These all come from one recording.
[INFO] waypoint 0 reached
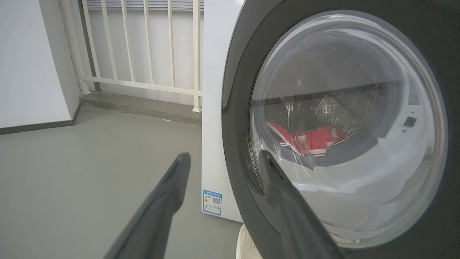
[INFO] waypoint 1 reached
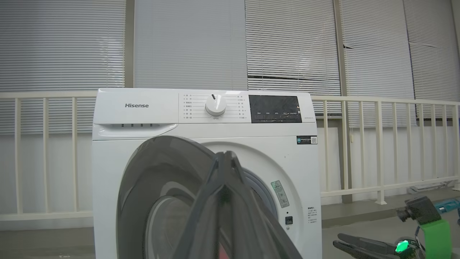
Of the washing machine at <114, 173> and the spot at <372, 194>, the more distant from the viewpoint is the spot at <372, 194>.
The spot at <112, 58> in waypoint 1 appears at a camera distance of 1.02 m.
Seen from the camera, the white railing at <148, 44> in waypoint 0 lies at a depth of 1.03 m.
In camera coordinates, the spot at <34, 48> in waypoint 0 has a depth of 0.78 m.
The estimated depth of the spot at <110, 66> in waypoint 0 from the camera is 1.17 m.
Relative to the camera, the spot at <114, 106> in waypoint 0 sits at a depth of 1.17 m.
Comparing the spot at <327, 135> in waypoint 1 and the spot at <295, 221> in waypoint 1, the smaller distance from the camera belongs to the spot at <295, 221> in waypoint 1.
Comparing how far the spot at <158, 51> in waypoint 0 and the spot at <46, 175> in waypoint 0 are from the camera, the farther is the spot at <158, 51> in waypoint 0.
